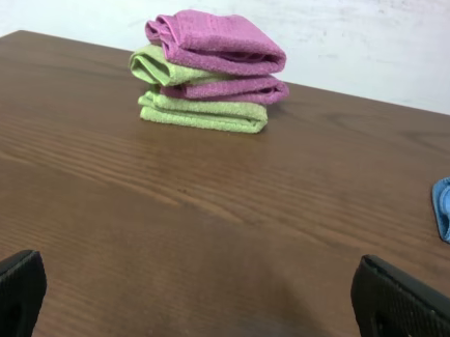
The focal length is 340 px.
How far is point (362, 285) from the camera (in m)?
0.091
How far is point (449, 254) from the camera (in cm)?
30.1
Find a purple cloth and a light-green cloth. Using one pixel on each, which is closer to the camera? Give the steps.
Purple cloth: at (213, 43), depth ≈ 36.9 cm
Light-green cloth: at (236, 117), depth ≈ 42.7 cm
Compare the depths: 36.9 < 42.7
Answer: purple cloth
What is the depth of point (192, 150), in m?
0.396
